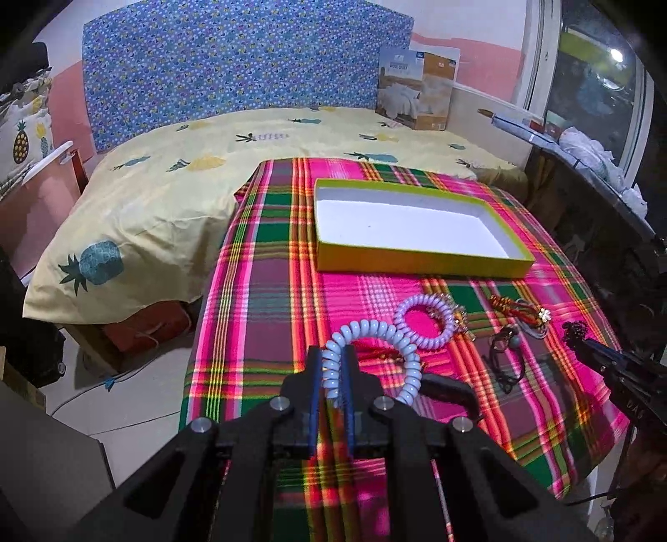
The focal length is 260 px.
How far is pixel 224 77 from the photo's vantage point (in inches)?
35.07

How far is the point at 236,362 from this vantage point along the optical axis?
0.172m

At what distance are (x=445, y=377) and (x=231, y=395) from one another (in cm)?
15.0

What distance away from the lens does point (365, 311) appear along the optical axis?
0.218 meters

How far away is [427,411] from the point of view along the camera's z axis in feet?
0.522

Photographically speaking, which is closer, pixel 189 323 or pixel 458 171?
pixel 189 323

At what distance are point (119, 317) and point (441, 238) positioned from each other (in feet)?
2.183

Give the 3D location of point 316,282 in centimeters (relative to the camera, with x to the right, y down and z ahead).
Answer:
(-1.2, -0.4, 23.4)

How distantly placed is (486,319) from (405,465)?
0.225 meters

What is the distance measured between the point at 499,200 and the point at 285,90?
1273mm

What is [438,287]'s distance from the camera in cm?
24.6

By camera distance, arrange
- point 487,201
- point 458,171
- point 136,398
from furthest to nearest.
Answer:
point 458,171, point 136,398, point 487,201

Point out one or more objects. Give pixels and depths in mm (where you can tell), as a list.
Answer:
- blue headboard (250,63)
- pineapple sheet (167,200): 444 mm
- open yellow-green box (421,263): 241 mm
- bedding package (417,92): 1072 mm
- pale blue spiral bracelet (375,334)

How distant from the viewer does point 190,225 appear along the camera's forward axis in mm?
433

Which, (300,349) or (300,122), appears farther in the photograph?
(300,122)

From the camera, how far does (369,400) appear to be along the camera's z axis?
80 millimetres

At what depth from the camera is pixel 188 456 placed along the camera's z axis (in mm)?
48

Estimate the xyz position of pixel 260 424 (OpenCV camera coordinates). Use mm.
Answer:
(-20, 39, 64)
